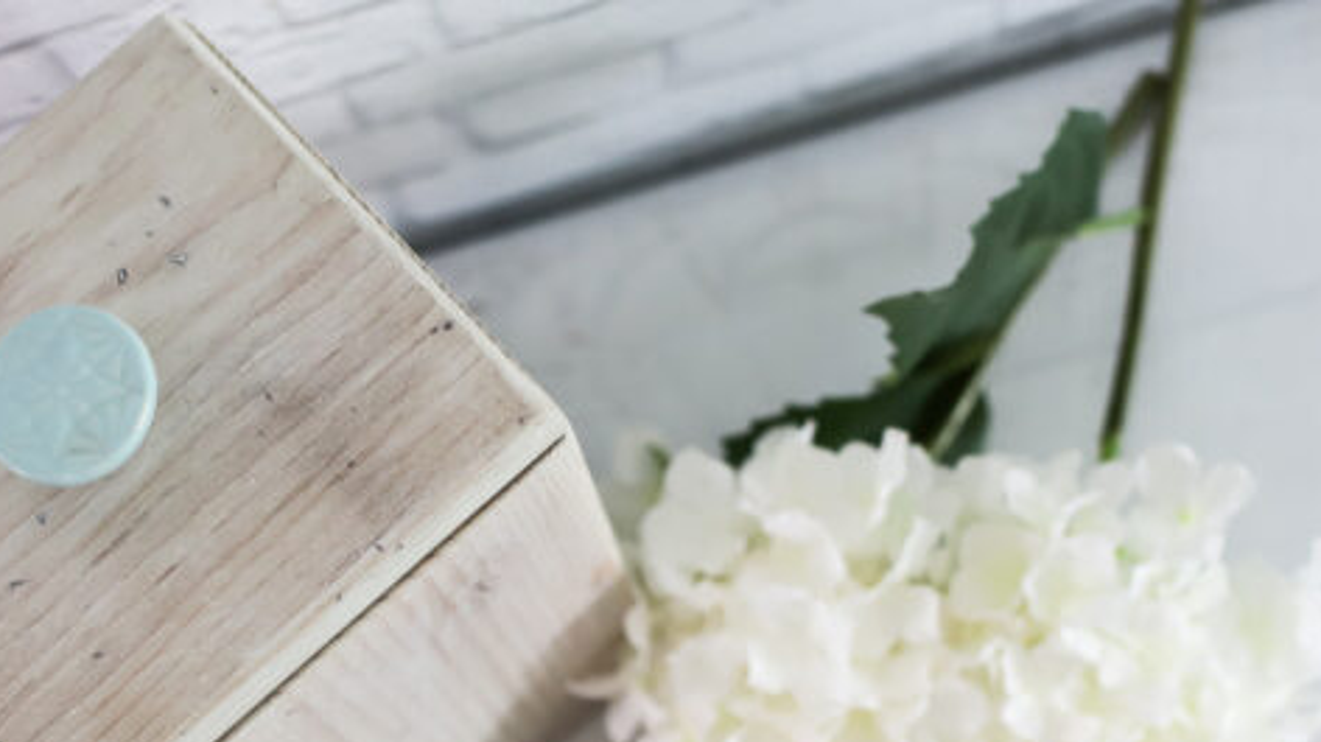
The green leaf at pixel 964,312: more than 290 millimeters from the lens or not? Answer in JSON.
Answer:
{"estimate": true}
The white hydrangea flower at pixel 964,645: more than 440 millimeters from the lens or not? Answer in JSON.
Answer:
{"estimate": true}
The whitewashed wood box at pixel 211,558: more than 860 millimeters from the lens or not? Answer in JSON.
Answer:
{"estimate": false}
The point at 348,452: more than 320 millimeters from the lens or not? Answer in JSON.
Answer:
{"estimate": true}
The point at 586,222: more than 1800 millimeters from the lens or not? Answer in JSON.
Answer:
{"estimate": false}
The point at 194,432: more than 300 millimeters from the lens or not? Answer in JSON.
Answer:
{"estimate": true}
